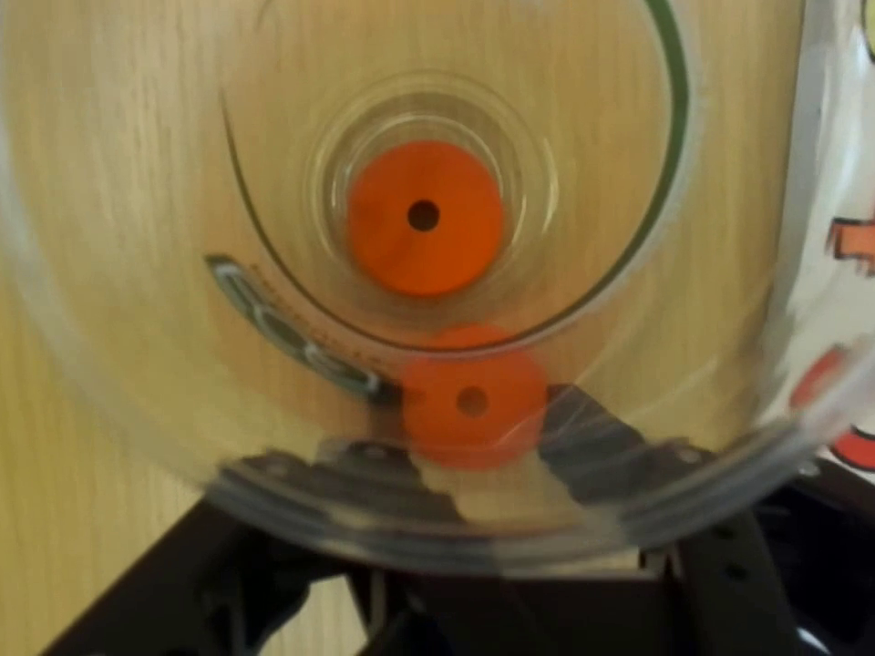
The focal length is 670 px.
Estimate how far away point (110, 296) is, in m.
0.171
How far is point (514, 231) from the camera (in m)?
0.163
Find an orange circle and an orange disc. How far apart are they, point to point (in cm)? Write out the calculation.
Orange circle: pixel (424, 224), depth ≈ 15.6 cm
Orange disc: pixel (473, 397), depth ≈ 16.5 cm
Difference across the image ≈ 4.3 cm
Depth difference = 16.5 - 15.6 = 0.9 cm
Total distance = √(difference across the image² + depth difference²) = √(4.3² + 0.9²) = 4.4 cm
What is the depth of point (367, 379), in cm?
16.6
